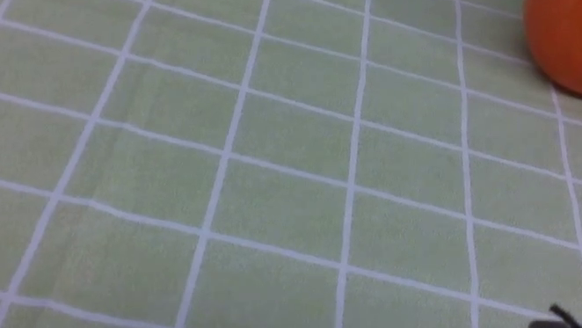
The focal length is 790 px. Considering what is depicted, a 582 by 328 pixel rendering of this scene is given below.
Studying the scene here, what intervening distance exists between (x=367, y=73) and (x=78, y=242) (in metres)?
0.151

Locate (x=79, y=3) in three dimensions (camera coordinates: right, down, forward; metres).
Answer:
(-0.083, -0.063, 0.321)

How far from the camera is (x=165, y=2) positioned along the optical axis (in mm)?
337

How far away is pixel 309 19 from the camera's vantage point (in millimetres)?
355

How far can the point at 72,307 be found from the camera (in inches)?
8.78

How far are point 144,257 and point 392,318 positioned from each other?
7.9 cm

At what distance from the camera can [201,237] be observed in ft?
0.827

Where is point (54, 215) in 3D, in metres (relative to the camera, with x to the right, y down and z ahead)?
(-0.071, 0.015, 0.244)

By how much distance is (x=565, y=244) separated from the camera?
295 millimetres

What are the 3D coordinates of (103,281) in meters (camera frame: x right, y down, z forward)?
(-0.053, 0.034, 0.231)

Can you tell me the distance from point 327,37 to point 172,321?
0.165 meters

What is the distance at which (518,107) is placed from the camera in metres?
0.350

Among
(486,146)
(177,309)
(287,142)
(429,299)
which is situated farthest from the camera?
(486,146)

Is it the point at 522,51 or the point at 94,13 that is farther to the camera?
the point at 522,51

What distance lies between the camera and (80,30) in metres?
0.309

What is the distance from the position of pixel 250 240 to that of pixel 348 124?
7.7cm

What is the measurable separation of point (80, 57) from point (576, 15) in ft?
0.680

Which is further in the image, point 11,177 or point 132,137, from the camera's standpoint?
point 132,137

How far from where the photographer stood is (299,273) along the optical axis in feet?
0.825

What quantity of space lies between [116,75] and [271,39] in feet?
0.236

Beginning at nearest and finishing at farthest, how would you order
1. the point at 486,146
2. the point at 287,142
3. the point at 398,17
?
the point at 287,142 < the point at 486,146 < the point at 398,17

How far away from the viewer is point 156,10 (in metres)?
0.330

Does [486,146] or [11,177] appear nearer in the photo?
[11,177]
